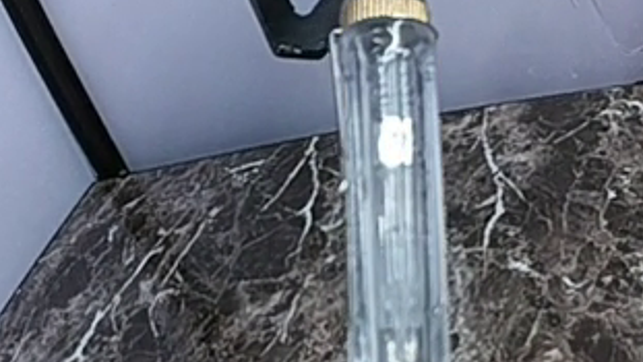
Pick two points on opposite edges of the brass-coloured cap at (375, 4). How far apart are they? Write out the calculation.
Physical size ≈ 1.2 cm
Endpoints: (343, 5), (426, 3)
Size in pixels = √((426 - 343)² + (5 - 3)²) = 83 px
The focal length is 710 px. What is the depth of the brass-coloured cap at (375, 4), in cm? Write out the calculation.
Distance = focal length × physical size / size in pixels = 710 × 1.2 / 83 = 10.3 cm
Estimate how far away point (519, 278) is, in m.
0.468
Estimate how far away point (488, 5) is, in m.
0.666
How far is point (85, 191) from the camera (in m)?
0.835
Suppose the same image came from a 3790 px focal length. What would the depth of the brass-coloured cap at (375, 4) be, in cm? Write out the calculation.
Distance = focal length × physical size / size in pixels = 3790 × 1.2 / 83 = 54.8 cm
